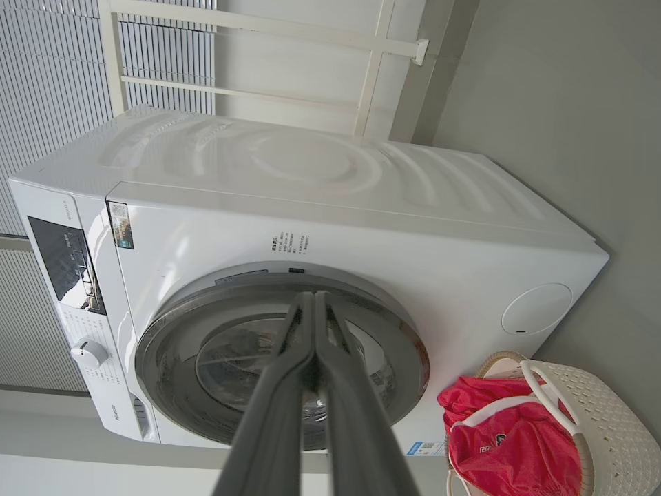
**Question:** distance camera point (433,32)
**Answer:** 40.4 inches

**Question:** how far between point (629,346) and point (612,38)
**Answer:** 17.7 inches

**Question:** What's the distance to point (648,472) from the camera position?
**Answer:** 15.5 inches

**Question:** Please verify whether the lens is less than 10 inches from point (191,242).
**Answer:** No

